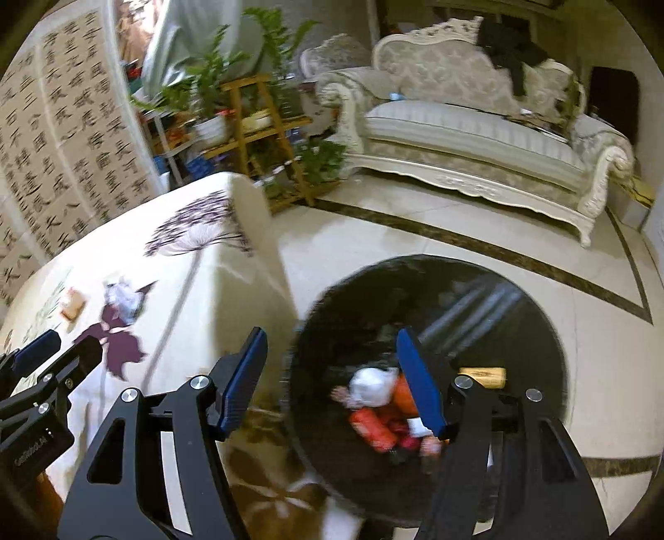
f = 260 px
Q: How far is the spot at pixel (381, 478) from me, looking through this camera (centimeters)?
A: 16.0 cm
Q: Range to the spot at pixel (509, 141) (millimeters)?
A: 884 mm
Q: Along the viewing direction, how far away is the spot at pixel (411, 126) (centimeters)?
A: 110.8 cm
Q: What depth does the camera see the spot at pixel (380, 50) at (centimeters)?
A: 144.1 cm
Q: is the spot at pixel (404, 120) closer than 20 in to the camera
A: Nope
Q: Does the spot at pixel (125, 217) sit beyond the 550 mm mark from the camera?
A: Nope
